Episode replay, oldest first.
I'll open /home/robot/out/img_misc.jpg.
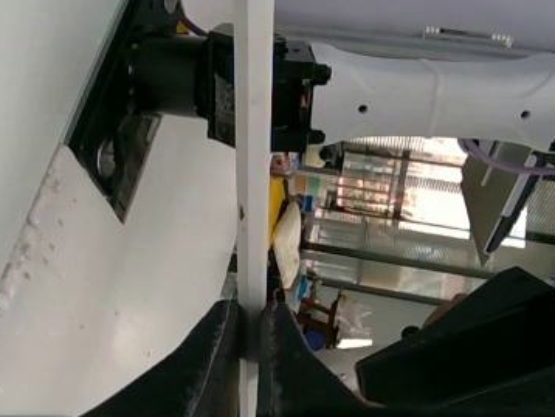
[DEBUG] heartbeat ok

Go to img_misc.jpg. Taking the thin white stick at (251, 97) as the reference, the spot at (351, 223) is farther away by 4.358 metres.
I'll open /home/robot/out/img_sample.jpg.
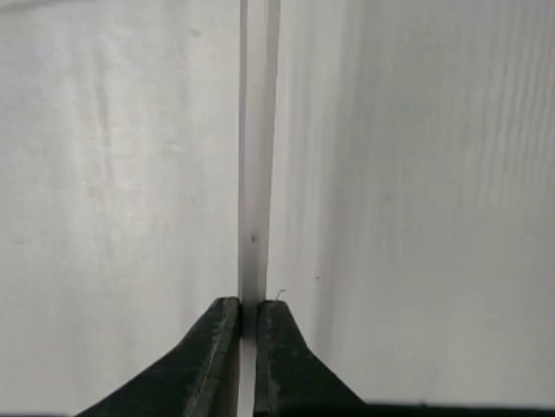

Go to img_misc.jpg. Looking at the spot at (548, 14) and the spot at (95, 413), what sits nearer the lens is the spot at (95, 413).
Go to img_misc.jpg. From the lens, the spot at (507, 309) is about 0.204 metres away.
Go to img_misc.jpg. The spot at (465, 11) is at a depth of 0.742 metres.
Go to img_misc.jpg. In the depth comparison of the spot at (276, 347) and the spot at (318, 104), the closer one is the spot at (276, 347).
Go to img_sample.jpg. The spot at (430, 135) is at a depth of 0.205 metres.
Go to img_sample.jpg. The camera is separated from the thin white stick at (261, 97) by 0.203 metres.
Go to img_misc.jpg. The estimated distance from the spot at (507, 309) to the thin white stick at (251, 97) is 0.132 metres.
